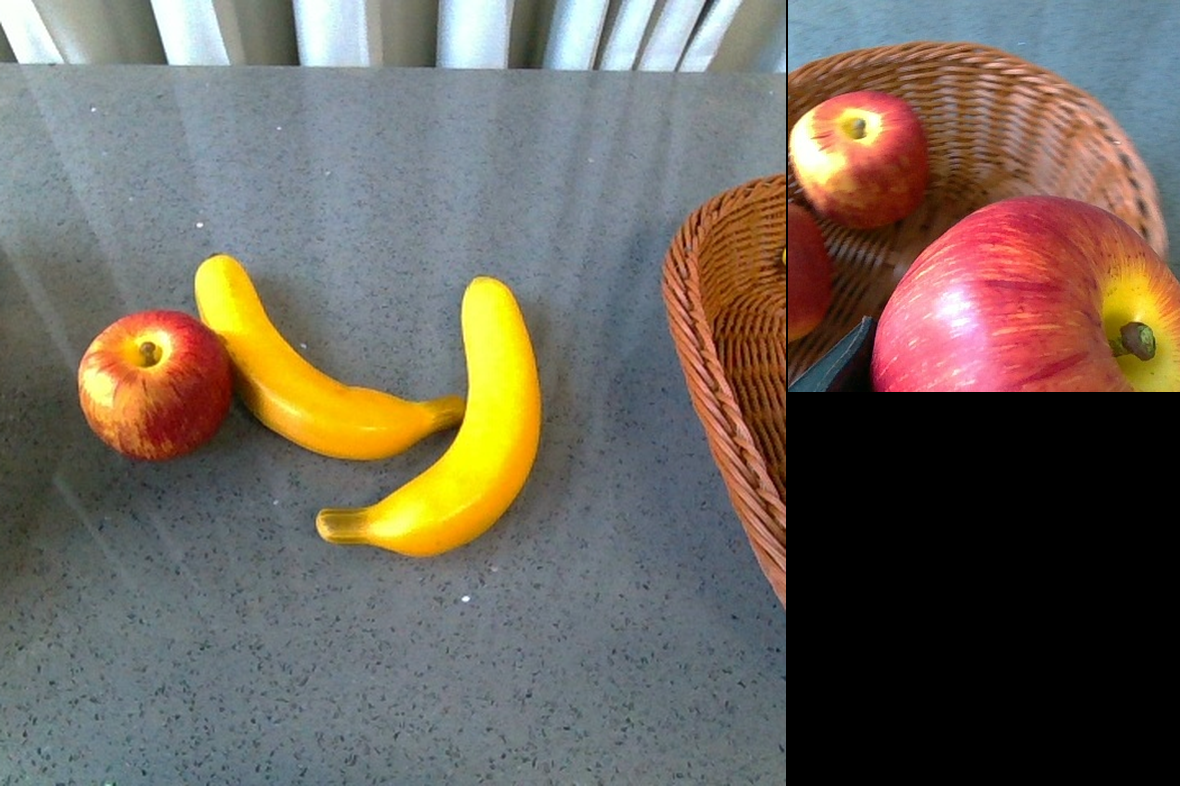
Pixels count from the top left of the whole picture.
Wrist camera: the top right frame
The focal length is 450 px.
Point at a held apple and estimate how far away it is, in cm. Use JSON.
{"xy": [1024, 346], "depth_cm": 6.9}
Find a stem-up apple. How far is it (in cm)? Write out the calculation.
Location: (858, 157)
Edge pixels: (840, 96), (883, 225)
Span in the image = √((883 − 840)² + (225 − 96)²) = 136 px
Actual span ≈ 7.0 cm
Depth = focal length × actual span ÷ span in the image = 450 × 7.0 ÷ 136 = 23.2 cm
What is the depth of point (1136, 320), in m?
0.090
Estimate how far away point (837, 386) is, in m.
0.075
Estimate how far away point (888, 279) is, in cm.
24.5
